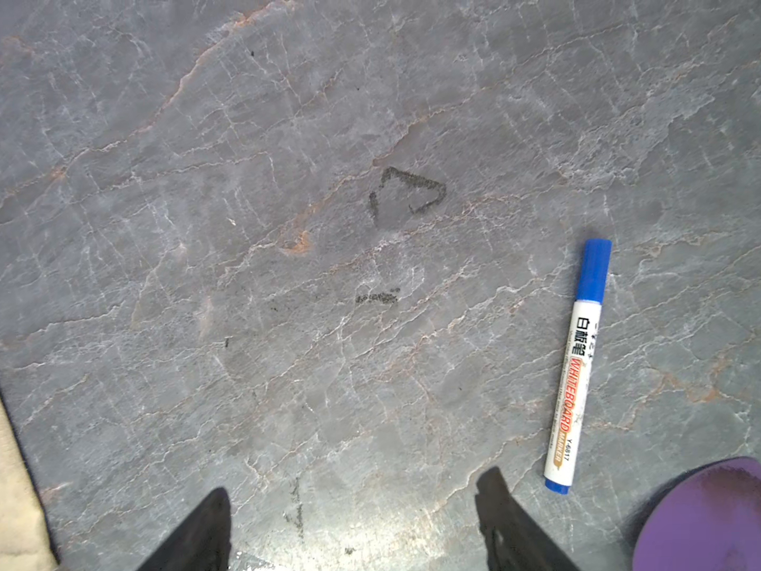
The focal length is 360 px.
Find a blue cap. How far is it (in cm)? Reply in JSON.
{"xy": [599, 247], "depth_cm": 20.3}
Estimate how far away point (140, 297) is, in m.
0.240
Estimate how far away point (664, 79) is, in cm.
21.3
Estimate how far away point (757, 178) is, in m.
0.206
